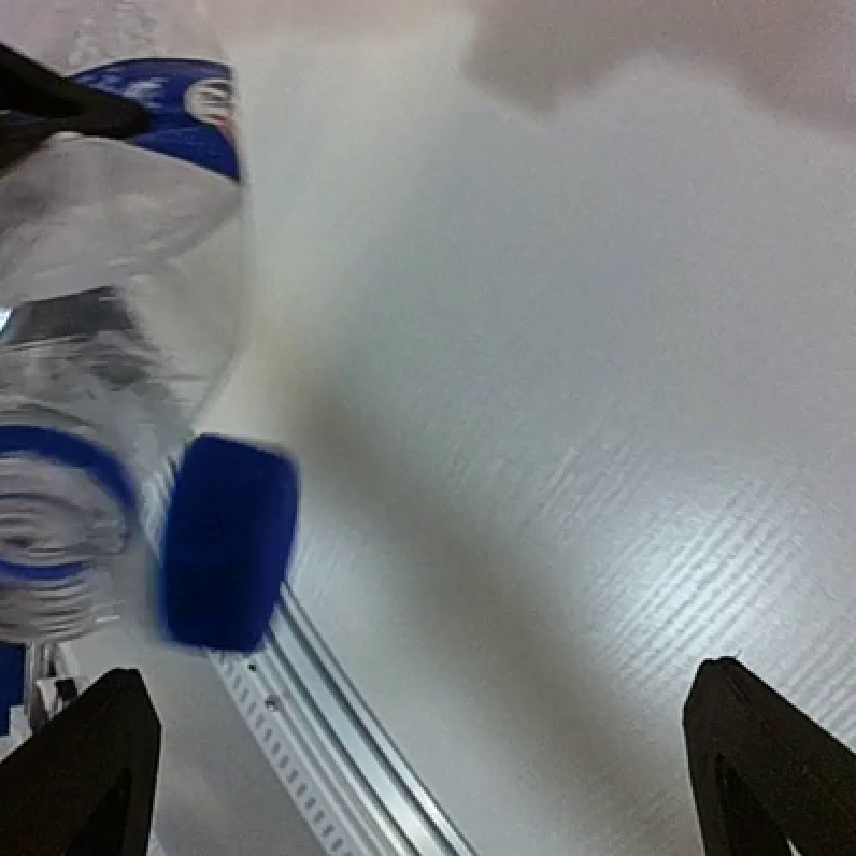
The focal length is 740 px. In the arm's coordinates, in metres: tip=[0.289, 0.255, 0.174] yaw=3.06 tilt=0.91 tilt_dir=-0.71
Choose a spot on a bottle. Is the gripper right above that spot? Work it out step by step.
Bottle: pixel (80, 287)
Where the gripper would land: (799, 512)
Gap right in the image ≈ -0.051 m
Gap up in the image ≈ 0.063 m
Image right, in the arm's axes = (cos(yaw), sin(yaw)) = (cos(3.06), sin(3.06)) = (-0.997, 0.082)
Image up, in the arm's axes = (-sin(yaw), cos(yaw)) = (-0.082, -0.997)
Move = gap right × image right + gap up × image up = -0.051 × (-0.997, 0.082) + 0.063 × (-0.082, -0.997) = (0.046, -0.067) m
New position = tip + move = (0.289, 0.255) + (0.046, -0.067) = (0.335, 0.188) m
Length of the move = √(0.046² + (-0.067)²) = 0.081 m
Lined up (within 0.02 m)? 0.081 ≥ 0.02, so no
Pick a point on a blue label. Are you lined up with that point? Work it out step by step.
Blue label: pixel (186, 93)
Where the gripper would land: (799, 512)
Gap right in the image ≈ -0.093 m
Gap up in the image ≈ 0.120 m
Image right, in the arm's axes = (cos(yaw), sin(yaw)) = (cos(3.06), sin(3.06)) = (-0.997, 0.082)
Image up, in the arm's axes = (-sin(yaw), cos(yaw)) = (-0.082, -0.997)
Move = gap right × image right + gap up × image up = -0.093 × (-0.997, 0.082) + 0.120 × (-0.082, -0.997) = (0.083, -0.127) m
New position = tip + move = (0.289, 0.255) + (0.083, -0.127) = (0.372, 0.128) m
Length of the move = √(0.083² + (-0.127)²) = 0.152 m
Lined up (within 0.02 m)? 0.152 ≥ 0.02, so no
